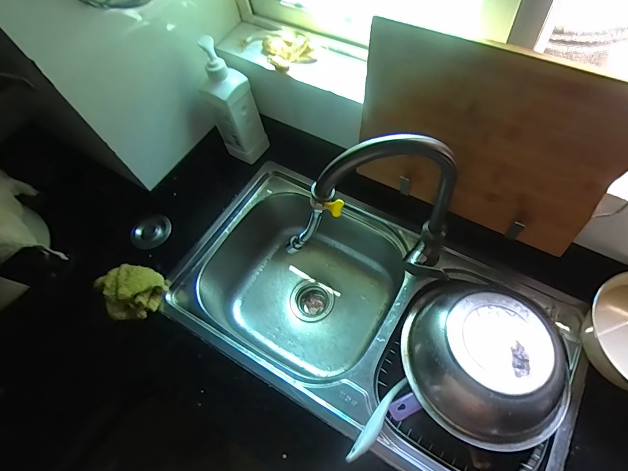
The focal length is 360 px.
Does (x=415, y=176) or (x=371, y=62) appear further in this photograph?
(x=415, y=176)

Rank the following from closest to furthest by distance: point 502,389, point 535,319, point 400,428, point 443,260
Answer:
1. point 502,389
2. point 535,319
3. point 400,428
4. point 443,260

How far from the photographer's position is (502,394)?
500 millimetres

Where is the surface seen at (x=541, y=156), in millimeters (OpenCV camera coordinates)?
(333, -116, 500)

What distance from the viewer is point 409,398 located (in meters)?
0.576

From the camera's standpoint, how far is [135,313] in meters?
0.751

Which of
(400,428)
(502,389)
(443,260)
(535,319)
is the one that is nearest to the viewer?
(502,389)

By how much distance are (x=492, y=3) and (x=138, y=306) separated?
2.607 ft

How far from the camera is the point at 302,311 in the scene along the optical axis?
3.052ft

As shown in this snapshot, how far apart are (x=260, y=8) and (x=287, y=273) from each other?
613 mm

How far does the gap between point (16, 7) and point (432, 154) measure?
565 millimetres

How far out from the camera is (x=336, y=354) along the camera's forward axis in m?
0.853

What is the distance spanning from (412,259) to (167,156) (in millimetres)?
568

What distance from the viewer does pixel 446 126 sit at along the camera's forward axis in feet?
1.778

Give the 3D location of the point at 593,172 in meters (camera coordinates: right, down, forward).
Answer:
(0.388, -0.088, 0.469)

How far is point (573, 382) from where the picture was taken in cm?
57.9

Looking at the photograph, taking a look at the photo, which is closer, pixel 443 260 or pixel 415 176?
pixel 415 176

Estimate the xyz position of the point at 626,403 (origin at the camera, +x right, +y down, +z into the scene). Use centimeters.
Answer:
(49.5, 26.6, 52.9)

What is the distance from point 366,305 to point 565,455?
47.3cm

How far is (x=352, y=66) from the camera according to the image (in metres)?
0.745

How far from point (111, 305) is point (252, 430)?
0.372m

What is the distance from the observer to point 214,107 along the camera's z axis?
769mm

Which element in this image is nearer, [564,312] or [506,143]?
[506,143]
